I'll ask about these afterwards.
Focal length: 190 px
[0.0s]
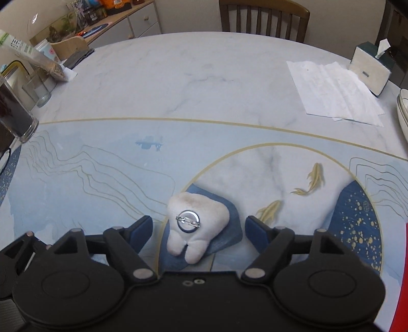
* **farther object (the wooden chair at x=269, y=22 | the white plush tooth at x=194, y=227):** The wooden chair.
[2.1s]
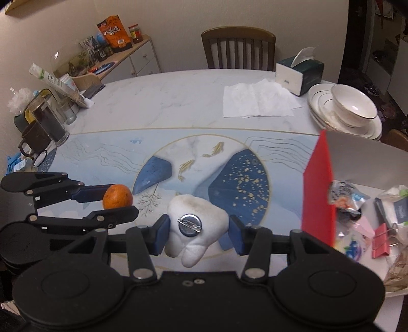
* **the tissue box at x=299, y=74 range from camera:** 368 mm.
